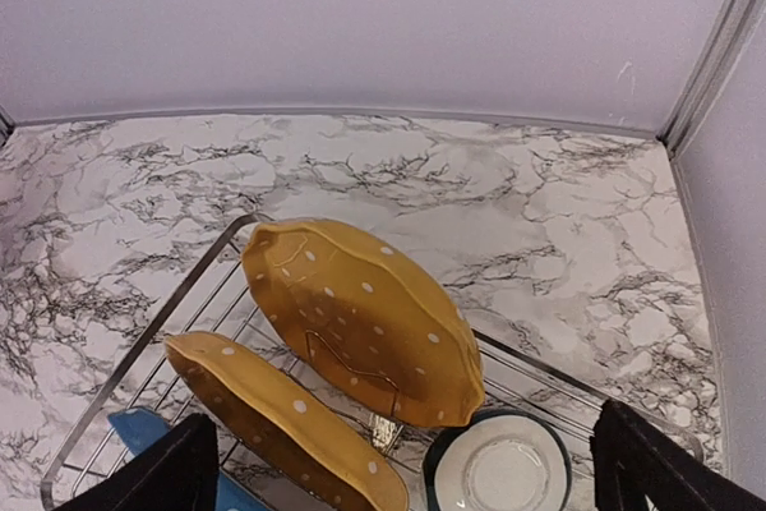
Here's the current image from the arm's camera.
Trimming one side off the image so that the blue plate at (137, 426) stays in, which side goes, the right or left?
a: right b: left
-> a
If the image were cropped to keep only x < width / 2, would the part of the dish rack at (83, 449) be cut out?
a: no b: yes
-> a
